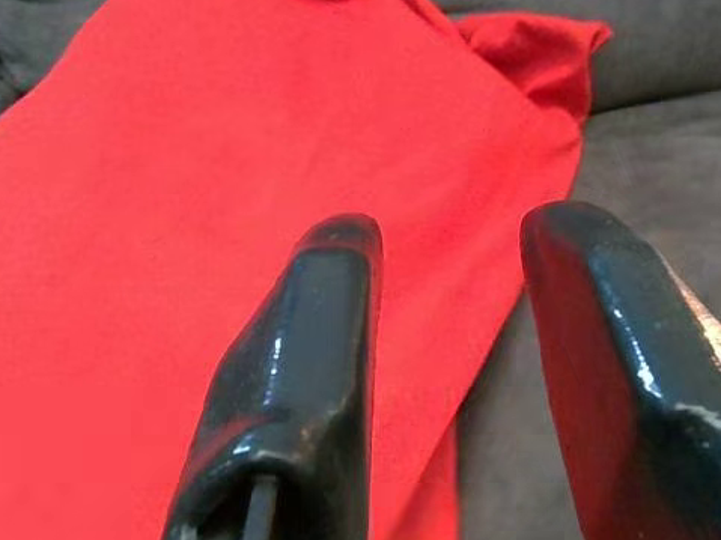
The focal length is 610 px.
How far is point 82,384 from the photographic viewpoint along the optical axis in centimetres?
25.3

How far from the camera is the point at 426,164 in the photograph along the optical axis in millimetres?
371

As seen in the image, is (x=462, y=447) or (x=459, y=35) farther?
(x=459, y=35)

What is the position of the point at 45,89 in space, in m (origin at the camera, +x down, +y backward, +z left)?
(-0.112, -0.377, 0.195)

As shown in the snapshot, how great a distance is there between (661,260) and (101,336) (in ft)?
0.815

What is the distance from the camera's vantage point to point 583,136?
442mm

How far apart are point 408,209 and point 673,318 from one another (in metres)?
0.288

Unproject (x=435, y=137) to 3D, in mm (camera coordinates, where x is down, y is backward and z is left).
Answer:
(-85, -385, -48)

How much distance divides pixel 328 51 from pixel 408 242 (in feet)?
0.545

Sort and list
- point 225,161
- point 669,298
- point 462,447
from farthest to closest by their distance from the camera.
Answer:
point 225,161, point 462,447, point 669,298

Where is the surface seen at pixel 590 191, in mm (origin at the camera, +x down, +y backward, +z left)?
(-53, -403, -154)

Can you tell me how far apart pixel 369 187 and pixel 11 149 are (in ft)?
0.658

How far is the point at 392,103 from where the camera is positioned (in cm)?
39.5

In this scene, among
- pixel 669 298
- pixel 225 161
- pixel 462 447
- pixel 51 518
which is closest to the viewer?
pixel 669 298

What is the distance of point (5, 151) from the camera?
1.112ft

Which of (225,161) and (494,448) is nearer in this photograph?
(494,448)

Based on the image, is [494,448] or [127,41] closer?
[494,448]

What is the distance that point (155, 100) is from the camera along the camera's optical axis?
1.237 feet

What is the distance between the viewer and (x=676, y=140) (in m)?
0.447

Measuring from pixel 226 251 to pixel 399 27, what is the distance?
0.218 metres

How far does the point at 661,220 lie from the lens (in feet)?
1.262

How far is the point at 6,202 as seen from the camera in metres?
0.313

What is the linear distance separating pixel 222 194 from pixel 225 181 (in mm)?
11
